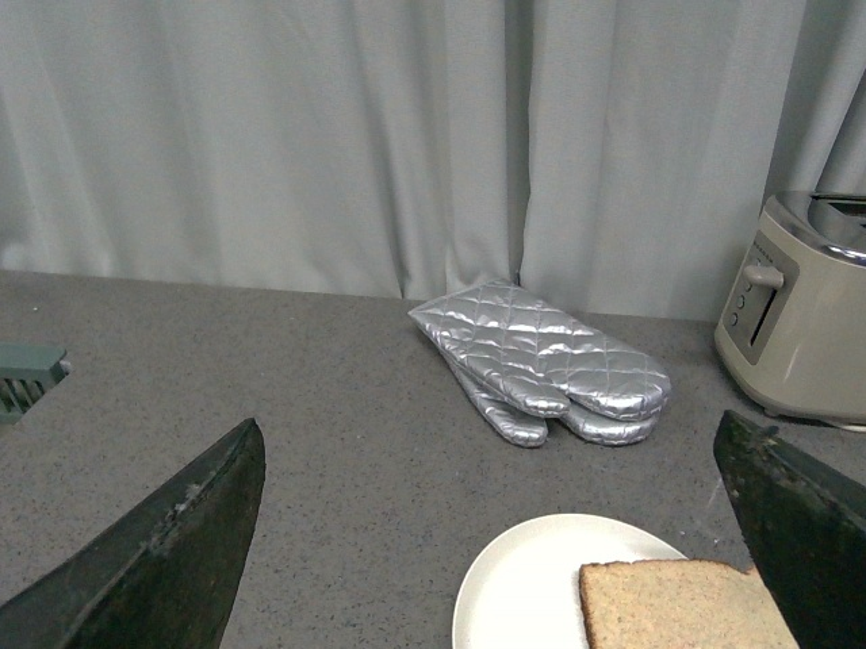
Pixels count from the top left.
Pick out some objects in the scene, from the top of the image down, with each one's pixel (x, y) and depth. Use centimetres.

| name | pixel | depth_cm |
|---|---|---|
| white curtain | [608, 156] | 58.0 |
| beige toaster | [790, 331] | 48.2 |
| silver oven mitt | [512, 352] | 55.6 |
| white plate | [520, 592] | 37.3 |

